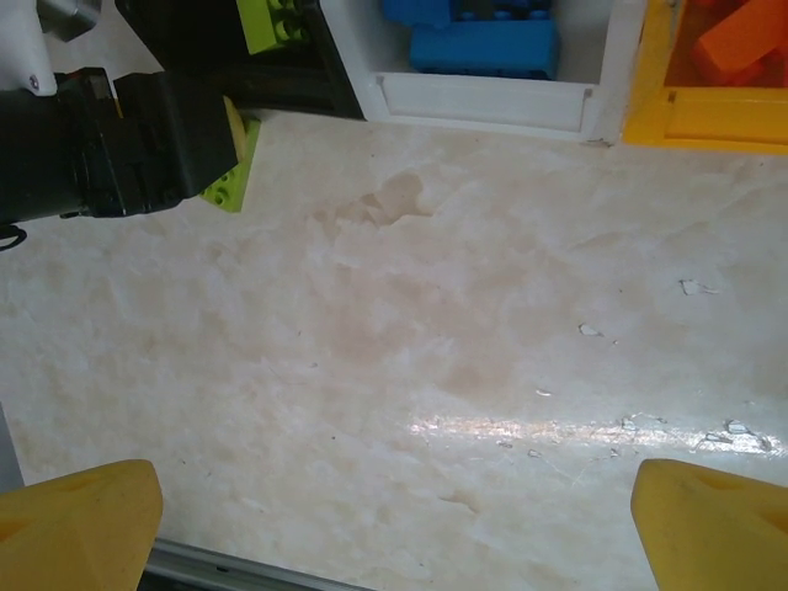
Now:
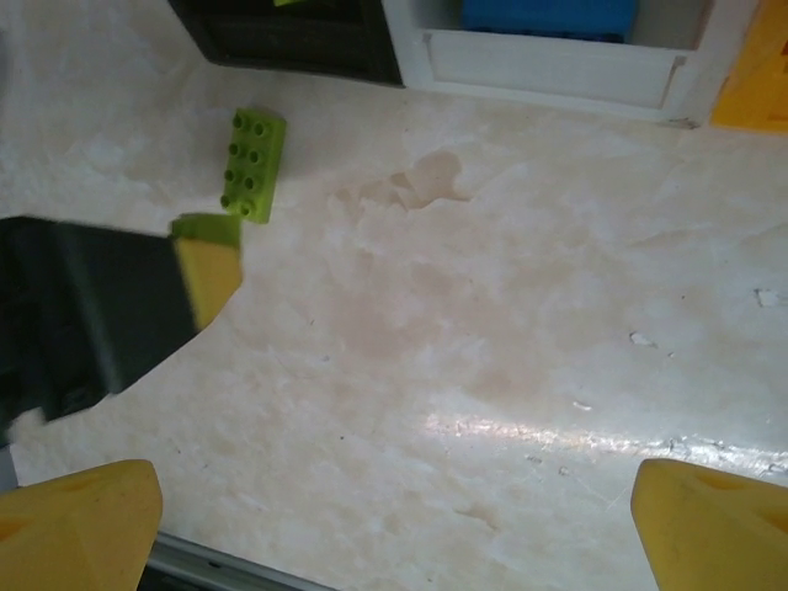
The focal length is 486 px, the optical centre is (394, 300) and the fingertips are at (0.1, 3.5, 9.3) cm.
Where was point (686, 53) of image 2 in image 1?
[592, 87]
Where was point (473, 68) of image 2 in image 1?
[422, 103]
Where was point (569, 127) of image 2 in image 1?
[512, 148]
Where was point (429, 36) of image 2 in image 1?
[381, 78]
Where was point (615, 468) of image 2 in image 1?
[576, 447]
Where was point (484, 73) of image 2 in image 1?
[432, 107]
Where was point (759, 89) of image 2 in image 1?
[652, 114]
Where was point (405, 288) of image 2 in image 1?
[381, 296]
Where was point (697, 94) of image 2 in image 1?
[606, 119]
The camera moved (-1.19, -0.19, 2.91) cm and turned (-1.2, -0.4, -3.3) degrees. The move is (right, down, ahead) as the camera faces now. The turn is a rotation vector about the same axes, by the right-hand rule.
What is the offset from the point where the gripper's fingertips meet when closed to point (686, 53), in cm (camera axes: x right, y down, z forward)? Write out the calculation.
In image 1: (592, 87)
Lens distortion: small
Corrected for the turn = (592, 87) rotated by (1.2, 0.4, 3.3) degrees = (610, 86)
Shift in x = 610 - 686 = -76 px
Pixels from centre = 610 - 394 = 216 px
Depth = (focal length * move right - pixels from centre * move ahead) / shift = (486 * (-1.19) - 216 * 2.91) / (-76) = (-578.34 - 628.56) / (-76) = -1206.9 / (-76) = 15.9 cm
Right of the camera: about 9.7 cm
Down from the camera: about -8.2 cm
From the fingertips = (right, down, depth) - fingertips = (9.7, -8.2, 15.9) - (0.1, 3.5, 9.3) = (9.6, -11.7, 6.6) cm
Is that point where the fingertips would close? no
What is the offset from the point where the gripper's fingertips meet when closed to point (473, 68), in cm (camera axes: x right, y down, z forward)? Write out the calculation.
In image 1: (422, 103)
Lens distortion: small
Corrected for the turn = (422, 103) rotated by (1.2, 0.4, 3.3) degrees = (437, 93)
Shift in x = 437 - 473 = -36 px
Pixels from centre = 437 - 394 = 43 px
Depth = (focal length * move right - pixels from centre * move ahead) / shift = (486 * (-1.19) - 43 * 2.91) / (-36) = (-578.34 - 125.13) / (-36) = -703.47 / (-36) = 19.5 cm
Right of the camera = (x - centre x) * depth / focal length = (473 - 394) * 19.5 / 486 = 3.2 cm
Down from the camera = (y - centre y) * depth / focal length = (68 - 300) * 19.5 / 486 = -9.3 cm
From the fingertips = (right, down, depth) - fingertips = (3.2, -9.3, 19.5) - (0.1, 3.5, 9.3) = (3.1, -12.8, 10.2) cm
Is that point where the fingertips would close? no
